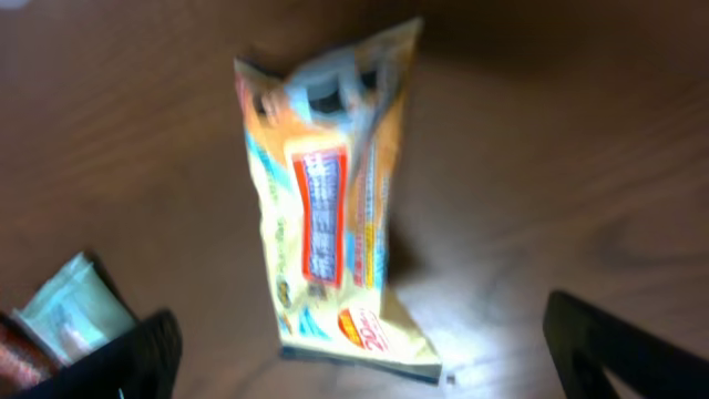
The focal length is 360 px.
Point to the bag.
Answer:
(331, 211)

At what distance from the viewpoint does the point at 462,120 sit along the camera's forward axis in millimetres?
248

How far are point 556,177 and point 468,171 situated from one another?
5.8 centimetres

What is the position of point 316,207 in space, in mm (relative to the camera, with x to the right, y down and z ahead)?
(-23, 6, 232)

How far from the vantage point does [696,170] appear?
0.228m

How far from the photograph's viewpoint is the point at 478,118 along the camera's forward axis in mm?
246

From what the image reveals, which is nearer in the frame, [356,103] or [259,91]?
[356,103]

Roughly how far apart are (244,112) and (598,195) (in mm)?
241

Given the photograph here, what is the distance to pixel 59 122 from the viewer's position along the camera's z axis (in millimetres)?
303

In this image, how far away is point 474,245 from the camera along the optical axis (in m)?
0.258

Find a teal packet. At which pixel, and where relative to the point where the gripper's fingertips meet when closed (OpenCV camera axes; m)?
(67, 316), offset (-0.236, 0.063, 0.201)

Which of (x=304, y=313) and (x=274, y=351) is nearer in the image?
(x=304, y=313)

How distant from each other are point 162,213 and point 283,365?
0.531 ft

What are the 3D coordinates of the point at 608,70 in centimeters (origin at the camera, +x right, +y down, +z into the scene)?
(16.5, -8.2, 22.8)

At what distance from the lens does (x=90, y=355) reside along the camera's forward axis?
6.9 centimetres

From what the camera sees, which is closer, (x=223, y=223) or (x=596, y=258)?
(x=596, y=258)

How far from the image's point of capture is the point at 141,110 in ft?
0.946

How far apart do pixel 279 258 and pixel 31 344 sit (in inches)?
10.97

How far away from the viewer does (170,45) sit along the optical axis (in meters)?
0.277
